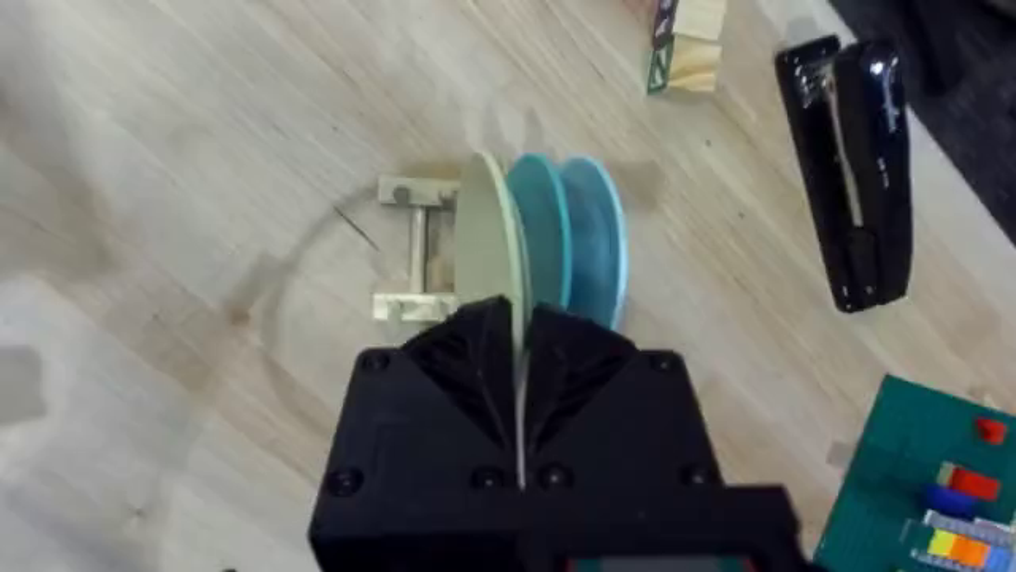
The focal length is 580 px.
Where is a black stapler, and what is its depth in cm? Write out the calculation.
Location: (842, 85)
Opposite edges: (831, 37), (896, 298)
Size in the image = √((896 − 831)² + (298 − 37)²) = 269 px
Real size ≈ 17.1 cm
Distance = focal length × real size ÷ size in the image = 580 × 17.1 ÷ 269 = 36.9 cm
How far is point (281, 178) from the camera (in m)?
0.332
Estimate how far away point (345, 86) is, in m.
0.331
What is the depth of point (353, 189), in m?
0.339
